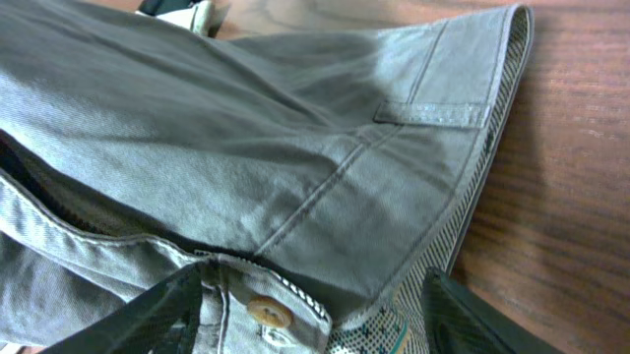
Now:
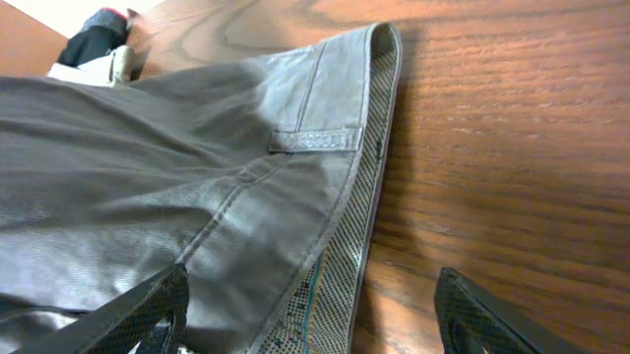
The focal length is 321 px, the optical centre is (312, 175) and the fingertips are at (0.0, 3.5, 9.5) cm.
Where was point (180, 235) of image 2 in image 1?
[306, 181]
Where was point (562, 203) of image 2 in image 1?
out of view
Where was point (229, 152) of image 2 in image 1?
[333, 116]
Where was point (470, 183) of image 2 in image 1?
[592, 189]
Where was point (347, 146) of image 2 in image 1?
[471, 122]
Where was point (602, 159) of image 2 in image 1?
out of view
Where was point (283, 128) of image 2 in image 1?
[393, 99]
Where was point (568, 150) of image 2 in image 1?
out of view
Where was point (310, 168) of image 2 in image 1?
[424, 141]
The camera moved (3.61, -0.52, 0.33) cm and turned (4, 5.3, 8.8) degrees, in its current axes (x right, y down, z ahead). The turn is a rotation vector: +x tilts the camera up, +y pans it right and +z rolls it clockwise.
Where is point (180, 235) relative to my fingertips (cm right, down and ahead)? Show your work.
Same point in image 1: (306, 181)
Lens distortion: small
With the camera's turn undone = (306, 181) rotated by (-4, -5.3, -8.8) degrees = (279, 207)
Shift in x = 279 − 180 = 99 px
Pixels from centre = 279 − 312 = -33 px
Depth = (focal length × move right − pixels from centre × move ahead) / shift = (321 × 3.61 − (-33) × 0.33) / 99 = (1158.81 − (-10.89)) / 99 = 1169.7 / 99 = 11.8 cm
Right of the camera = (x − centre x) × depth / focal length = (180 − 312) × 11.8 / 321 = -4.9 cm
Down from the camera = (y − centre y) × depth / focal length = (235 − 175) × 11.8 / 321 = 2.2 cm
From the fingertips = (right, down, depth) − fingertips = (-4.9, 2.2, 11.8) − (0.0, 3.5, 9.5) = (-4.9, -1.3, 2.3) cm
Between the fingers? no
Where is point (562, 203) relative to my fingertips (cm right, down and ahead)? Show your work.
Same point in image 1: out of view, so can't triangulate
Depth ≈ 11.9 cm
Right of the camera = (x − centre x) × depth / focal length = (562 − 312) × 11.9 / 321 = 9.3 cm
Down from the camera = (y − centre y) × depth / focal length = (203 − 175) × 11.9 / 321 = 1.0 cm
From the fingertips = (right, down, depth) − fingertips = (9.3, 1.0, 11.9) − (0.0, 3.5, 9.5) = (9.3, -2.5, 2.4) cm
Between the fingers? no
